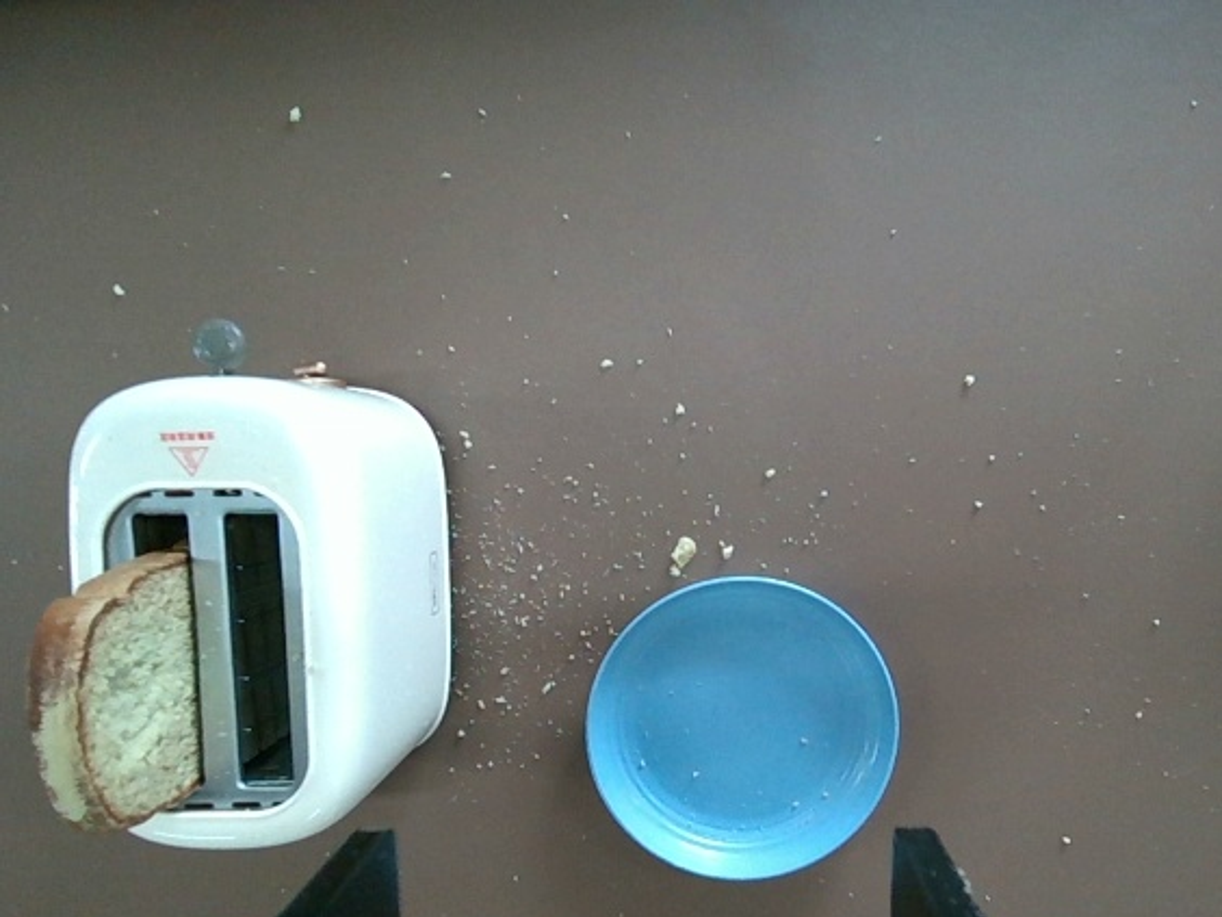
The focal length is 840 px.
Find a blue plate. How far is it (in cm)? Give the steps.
Position in the image: (746, 727)
Endpoints: (586, 728), (900, 728)
Size in pixels = 900 - 586 = 314 px
True size ~ 19.8 cm
Distance = focal length * true size / size in pixels = 840 * 19.8 / 314 = 53.0 cm
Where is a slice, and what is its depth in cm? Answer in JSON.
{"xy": [120, 683], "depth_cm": 33.9}
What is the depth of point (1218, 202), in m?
0.528
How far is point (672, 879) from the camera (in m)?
0.563
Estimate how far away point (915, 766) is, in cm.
55.9
